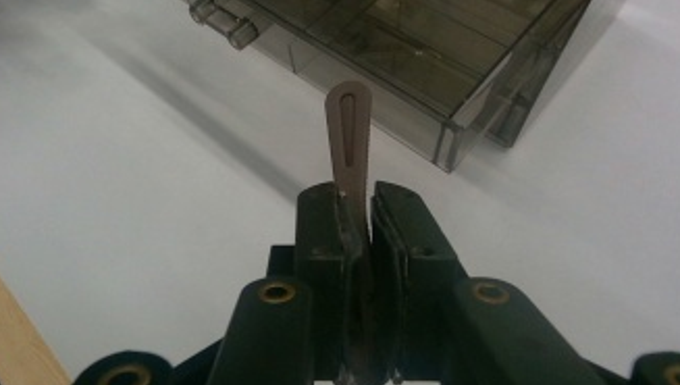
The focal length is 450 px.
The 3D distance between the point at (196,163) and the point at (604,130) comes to 23.0 centimeters.
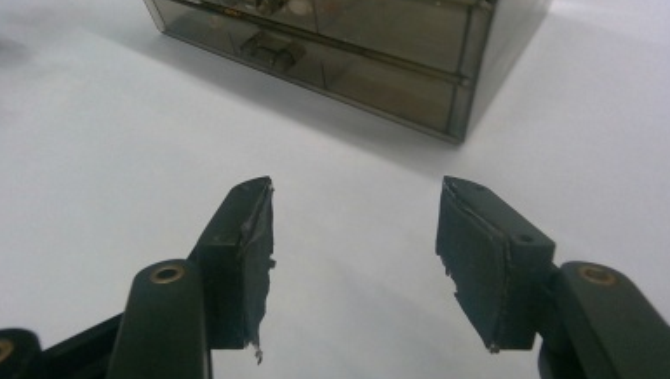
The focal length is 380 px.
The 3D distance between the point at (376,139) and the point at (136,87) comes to 16.3 centimeters.
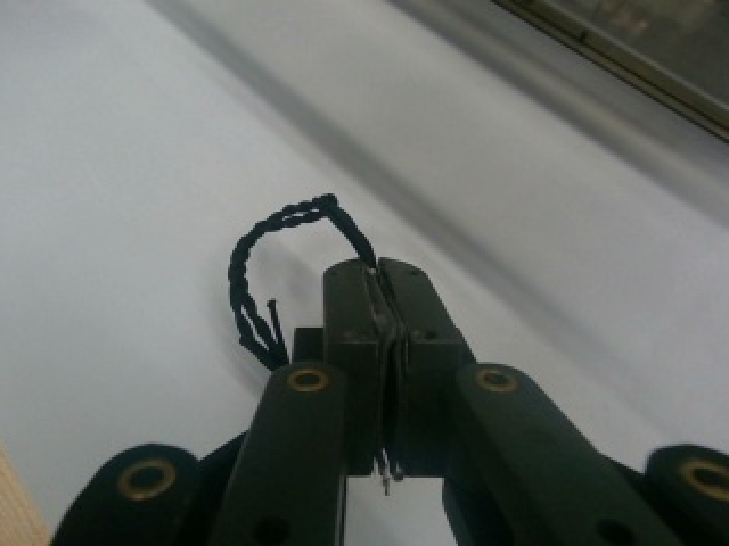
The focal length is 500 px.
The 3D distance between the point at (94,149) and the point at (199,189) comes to 4.5 centimeters.
